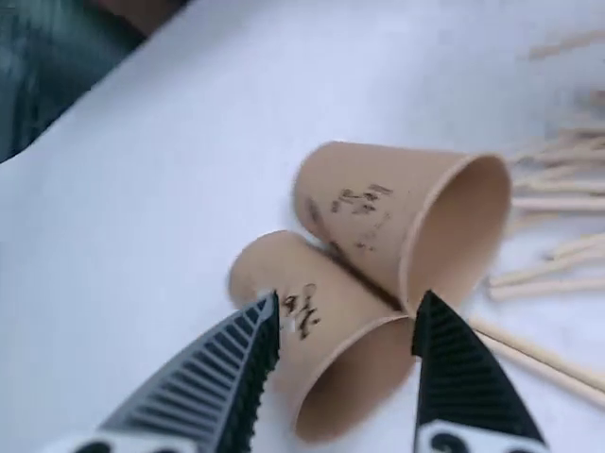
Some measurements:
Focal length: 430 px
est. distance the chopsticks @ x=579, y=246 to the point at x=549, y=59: 10.2 cm
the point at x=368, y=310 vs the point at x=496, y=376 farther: the point at x=368, y=310
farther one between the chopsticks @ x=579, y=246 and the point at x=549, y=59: the point at x=549, y=59
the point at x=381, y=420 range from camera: 21.8 cm
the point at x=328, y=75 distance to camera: 30.5 cm
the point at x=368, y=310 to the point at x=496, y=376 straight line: 7.8 cm
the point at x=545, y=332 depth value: 19.1 cm
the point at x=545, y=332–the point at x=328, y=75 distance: 21.2 cm
